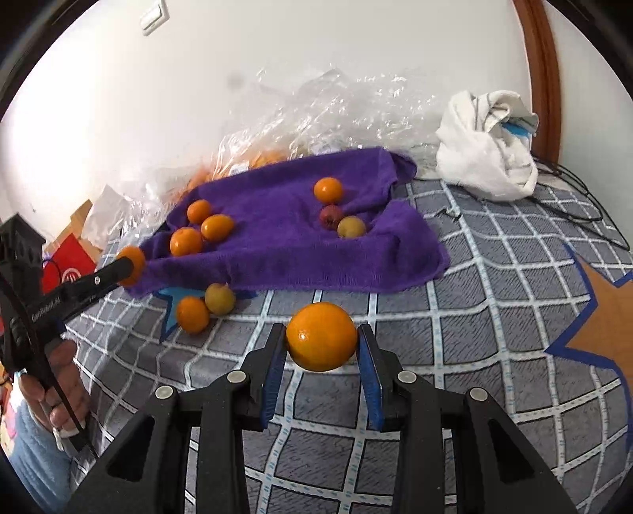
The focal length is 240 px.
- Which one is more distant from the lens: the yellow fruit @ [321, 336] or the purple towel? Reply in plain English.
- Looking at the yellow fruit @ [321, 336] and the purple towel, the one further back is the purple towel.
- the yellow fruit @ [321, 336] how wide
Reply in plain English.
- The span of the yellow fruit @ [321, 336] from edge to edge is 3.2 cm.
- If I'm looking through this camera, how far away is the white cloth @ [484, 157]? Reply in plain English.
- The white cloth @ [484, 157] has a depth from the camera of 18.8 cm.
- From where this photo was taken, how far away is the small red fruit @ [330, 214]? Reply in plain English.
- The camera is separated from the small red fruit @ [330, 214] by 22.9 cm.
